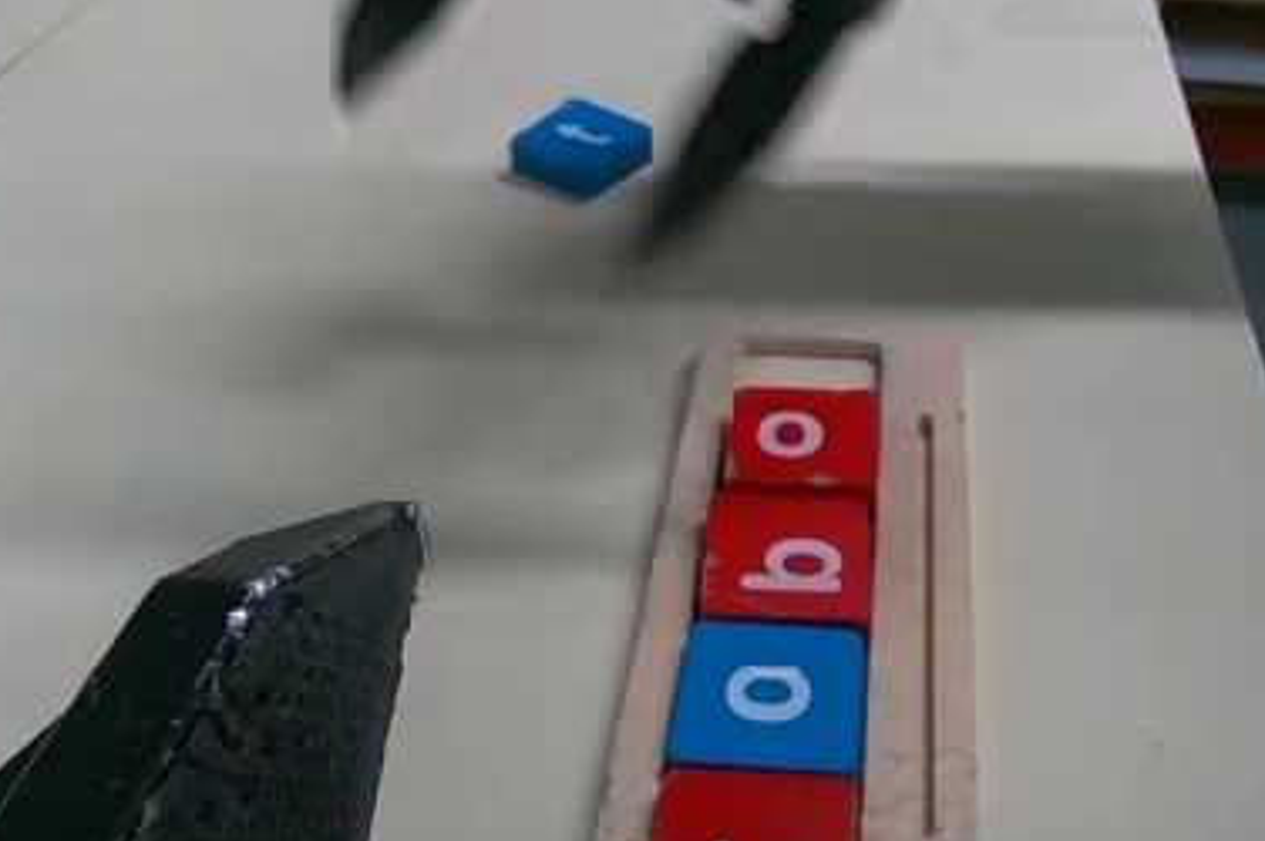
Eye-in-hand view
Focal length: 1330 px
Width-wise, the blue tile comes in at 4 centimetres.
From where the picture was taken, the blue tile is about 37 centimetres away.
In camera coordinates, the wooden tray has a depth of 24 centimetres.
